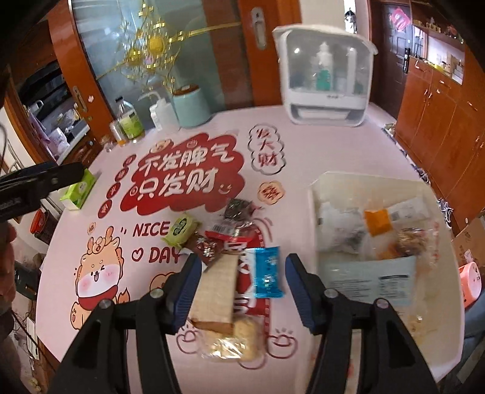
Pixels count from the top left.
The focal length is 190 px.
Input: Need the green packet @ column 181, row 232's length. I need it in centimeters.
Output: roughly 6.5 centimetres
Input: Of the white pouch and the green-labelled bottle @ column 130, row 121, which sits deeper in the scene?
Output: the green-labelled bottle
Input: Which object lies further away from the lens, the round table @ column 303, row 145 or the orange packet @ column 376, row 222?
Output: the round table
Input: What's the depth of the long tan wafer block in this frame in centimeters?
Output: roughly 23.5 centimetres
